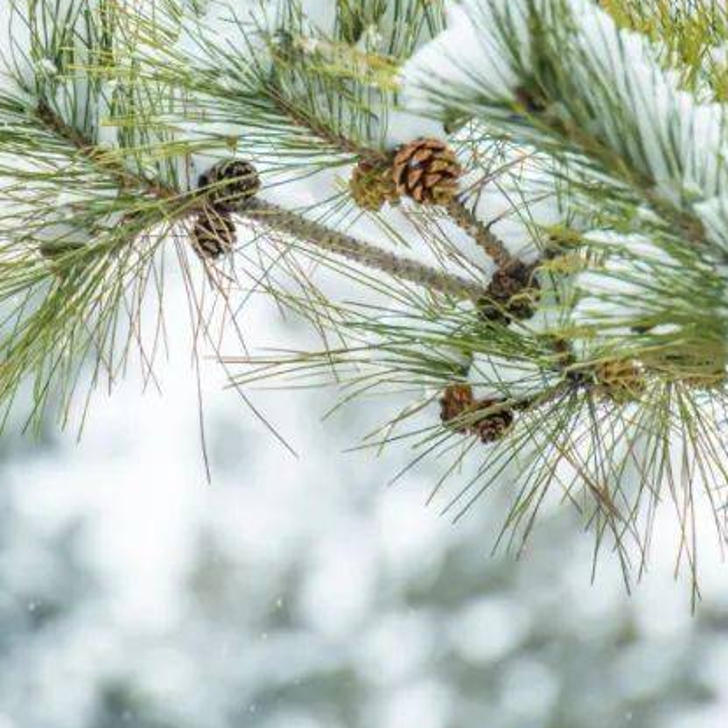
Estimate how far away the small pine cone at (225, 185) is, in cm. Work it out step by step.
Edge pixels: (197, 185), (261, 185)
Physical span ~ 3.7 cm
Span in the image = 261 - 197 = 64 px
Focal length ~ 5430 px
Depth = focal length * physical span / span in the image = 5430 * 3.7 / 64 = 313.9 cm
